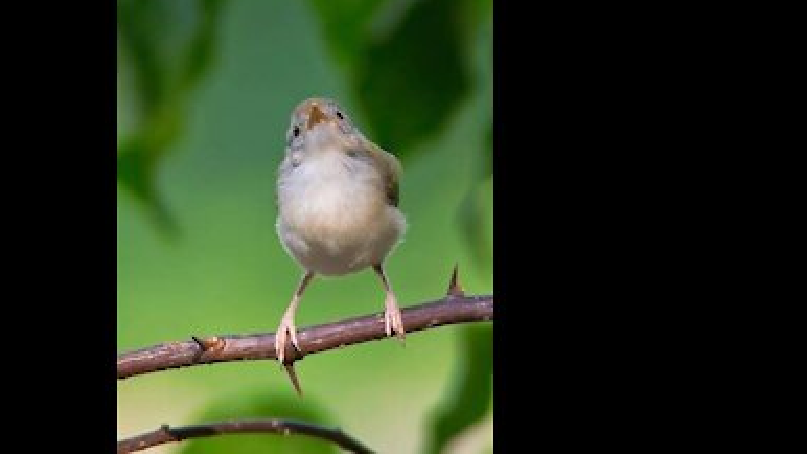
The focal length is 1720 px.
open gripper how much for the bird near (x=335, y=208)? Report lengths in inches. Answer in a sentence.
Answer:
The span of the bird near (x=335, y=208) from edge to edge is 1.4 in.
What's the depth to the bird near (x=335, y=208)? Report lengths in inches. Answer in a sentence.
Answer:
From the lens, the bird near (x=335, y=208) is about 20.0 in away.
